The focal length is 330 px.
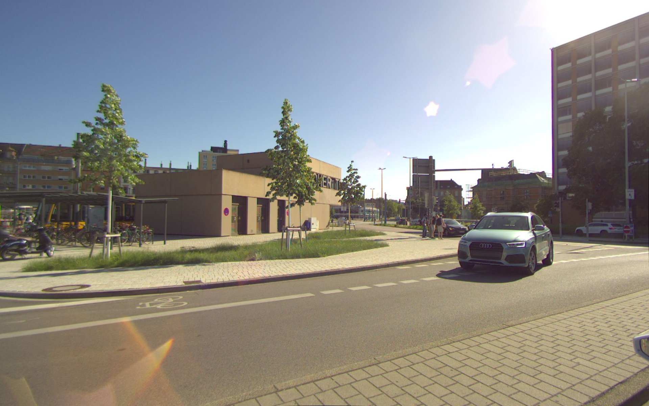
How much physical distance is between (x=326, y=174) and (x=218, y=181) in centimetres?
1802

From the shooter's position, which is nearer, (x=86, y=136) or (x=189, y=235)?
(x=86, y=136)

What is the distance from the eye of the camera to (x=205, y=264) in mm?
9938

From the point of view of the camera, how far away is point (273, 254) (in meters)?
12.0

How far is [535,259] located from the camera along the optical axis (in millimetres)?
8960

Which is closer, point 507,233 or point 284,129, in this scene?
point 507,233

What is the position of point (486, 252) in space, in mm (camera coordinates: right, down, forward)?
(4275, 1204, 8923)

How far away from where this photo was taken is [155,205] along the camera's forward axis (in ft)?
84.5

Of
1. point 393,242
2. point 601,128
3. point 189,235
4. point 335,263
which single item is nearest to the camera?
point 335,263

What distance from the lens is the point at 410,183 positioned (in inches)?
1041

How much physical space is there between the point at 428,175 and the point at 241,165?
18414 millimetres

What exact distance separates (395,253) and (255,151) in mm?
24037

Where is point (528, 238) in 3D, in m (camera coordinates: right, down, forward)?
(5.21, 0.81, 8.61)

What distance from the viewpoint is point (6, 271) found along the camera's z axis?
9.12 m

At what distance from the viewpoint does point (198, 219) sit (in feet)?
78.5

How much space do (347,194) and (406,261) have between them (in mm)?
15629

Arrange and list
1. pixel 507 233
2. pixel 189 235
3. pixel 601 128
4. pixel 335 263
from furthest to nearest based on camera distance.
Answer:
pixel 601 128, pixel 189 235, pixel 335 263, pixel 507 233

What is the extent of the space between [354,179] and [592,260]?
17887 millimetres

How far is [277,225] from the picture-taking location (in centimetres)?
3040

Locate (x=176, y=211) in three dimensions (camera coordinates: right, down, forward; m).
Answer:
(-11.19, 0.47, 24.78)

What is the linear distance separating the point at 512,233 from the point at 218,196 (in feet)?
63.0

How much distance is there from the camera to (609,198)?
44810 mm

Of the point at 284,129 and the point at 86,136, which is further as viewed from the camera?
the point at 284,129
